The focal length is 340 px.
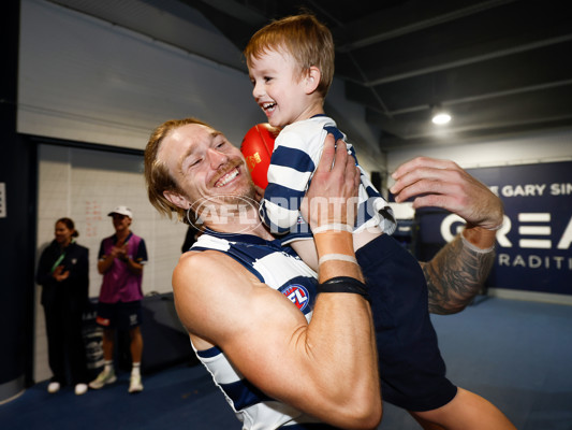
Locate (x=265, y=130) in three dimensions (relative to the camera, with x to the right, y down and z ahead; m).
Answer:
(-0.10, -0.40, 1.63)

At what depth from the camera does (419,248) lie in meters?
8.43

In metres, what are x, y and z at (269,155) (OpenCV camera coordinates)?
(-0.07, -0.26, 1.49)

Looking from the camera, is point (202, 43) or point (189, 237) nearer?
point (189, 237)

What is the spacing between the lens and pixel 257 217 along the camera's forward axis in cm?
133

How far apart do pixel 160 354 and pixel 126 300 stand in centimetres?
91

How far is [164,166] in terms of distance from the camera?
1360mm

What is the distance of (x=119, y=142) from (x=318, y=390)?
4.54 metres

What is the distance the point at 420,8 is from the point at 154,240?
15.0 ft

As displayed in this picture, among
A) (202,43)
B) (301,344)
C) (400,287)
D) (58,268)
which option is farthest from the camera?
(202,43)

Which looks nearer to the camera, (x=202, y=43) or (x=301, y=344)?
(x=301, y=344)

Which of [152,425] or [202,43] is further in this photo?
[202,43]

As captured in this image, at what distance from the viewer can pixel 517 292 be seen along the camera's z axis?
25.0ft

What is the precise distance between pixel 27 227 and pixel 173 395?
2.42 meters

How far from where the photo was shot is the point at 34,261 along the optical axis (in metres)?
3.87

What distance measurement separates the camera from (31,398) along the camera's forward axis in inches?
139

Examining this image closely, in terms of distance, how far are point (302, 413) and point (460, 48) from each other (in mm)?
5348

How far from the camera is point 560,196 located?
7191 millimetres

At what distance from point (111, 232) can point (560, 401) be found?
215 inches

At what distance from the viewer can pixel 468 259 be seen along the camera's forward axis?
1435mm

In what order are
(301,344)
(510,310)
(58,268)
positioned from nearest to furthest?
(301,344) → (58,268) → (510,310)

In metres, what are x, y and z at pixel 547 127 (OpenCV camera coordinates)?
(5.55, -1.85, 7.18)

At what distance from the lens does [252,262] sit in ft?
3.58
